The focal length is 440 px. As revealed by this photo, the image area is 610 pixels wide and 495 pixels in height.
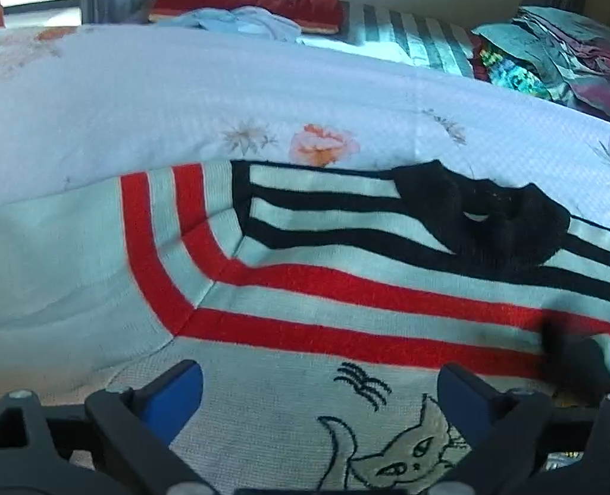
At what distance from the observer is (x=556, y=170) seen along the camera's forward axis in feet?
1.283

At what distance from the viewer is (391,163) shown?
1.192ft

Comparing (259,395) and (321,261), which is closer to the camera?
(259,395)

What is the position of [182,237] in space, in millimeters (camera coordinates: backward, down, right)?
(-274, -6, -78)

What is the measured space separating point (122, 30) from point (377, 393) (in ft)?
1.770

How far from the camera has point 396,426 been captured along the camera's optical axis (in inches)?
8.15

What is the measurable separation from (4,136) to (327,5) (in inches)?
46.81

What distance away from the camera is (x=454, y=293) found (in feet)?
0.883

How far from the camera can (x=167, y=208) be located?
11.43 inches

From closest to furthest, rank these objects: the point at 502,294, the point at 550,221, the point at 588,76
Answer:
the point at 502,294 → the point at 550,221 → the point at 588,76

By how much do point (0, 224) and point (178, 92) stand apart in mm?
213

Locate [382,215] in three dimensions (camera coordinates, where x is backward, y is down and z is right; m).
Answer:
(-0.304, -0.022, 0.053)

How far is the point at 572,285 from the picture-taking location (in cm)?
28.6

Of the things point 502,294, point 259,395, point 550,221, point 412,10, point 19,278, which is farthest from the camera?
point 412,10

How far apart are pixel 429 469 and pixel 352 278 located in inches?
4.76

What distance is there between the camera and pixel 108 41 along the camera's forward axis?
475 millimetres

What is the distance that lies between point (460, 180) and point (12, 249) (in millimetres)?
346

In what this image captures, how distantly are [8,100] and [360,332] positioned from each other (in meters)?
0.425

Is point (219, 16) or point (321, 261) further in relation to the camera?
point (219, 16)

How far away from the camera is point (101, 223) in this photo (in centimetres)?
27.3

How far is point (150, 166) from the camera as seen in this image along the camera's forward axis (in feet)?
1.080

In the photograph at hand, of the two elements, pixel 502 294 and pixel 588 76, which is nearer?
pixel 502 294

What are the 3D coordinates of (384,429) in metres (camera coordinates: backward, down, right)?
(-0.206, 0.091, 0.039)
